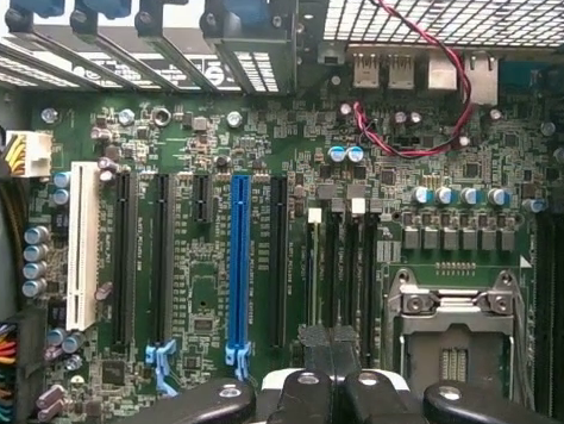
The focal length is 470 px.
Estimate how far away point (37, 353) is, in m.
0.239
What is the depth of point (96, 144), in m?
0.254
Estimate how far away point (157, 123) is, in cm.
25.4
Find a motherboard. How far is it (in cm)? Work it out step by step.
Location: (212, 228)
Endpoints: (27, 265), (536, 227)
Size in the image = sqrt((536 - 27)^2 + (265 - 227)^2) = 510 px
Physical size ≈ 27.4 cm
Depth = focal length * physical size / size in the image = 470 * 27.4 / 510 = 25.3 cm
